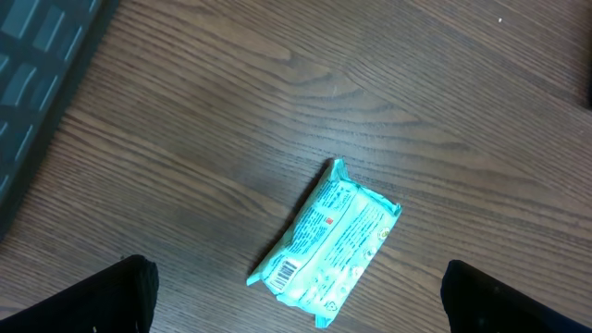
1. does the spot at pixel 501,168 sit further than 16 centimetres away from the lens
Yes
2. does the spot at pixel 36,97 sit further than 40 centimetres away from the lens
No
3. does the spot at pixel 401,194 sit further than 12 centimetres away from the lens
Yes
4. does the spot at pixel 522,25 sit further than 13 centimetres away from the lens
Yes
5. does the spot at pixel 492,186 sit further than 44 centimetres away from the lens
No
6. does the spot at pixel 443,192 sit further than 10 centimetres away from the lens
Yes
